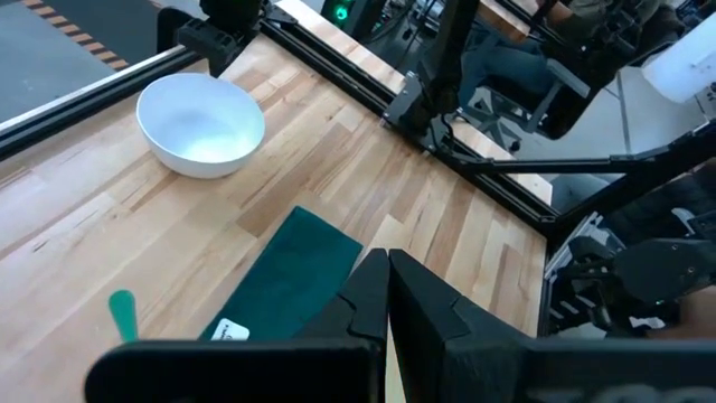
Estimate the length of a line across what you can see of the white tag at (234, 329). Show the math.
Real size ≈ 3.3 cm
Edges: (216, 329), (247, 329)
Size in pixels = 247 - 216 = 31 px
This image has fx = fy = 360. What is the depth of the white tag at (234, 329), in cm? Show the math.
Depth = focal length * real size / size in pixels = 360 * 3.3 / 31 = 38.3 cm
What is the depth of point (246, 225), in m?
0.49
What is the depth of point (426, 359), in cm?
6.9
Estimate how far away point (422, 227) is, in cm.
62.2
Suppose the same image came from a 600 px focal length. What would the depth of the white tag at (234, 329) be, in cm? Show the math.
Depth = focal length * real size / size in pixels = 600 * 3.3 / 31 = 63.9 cm
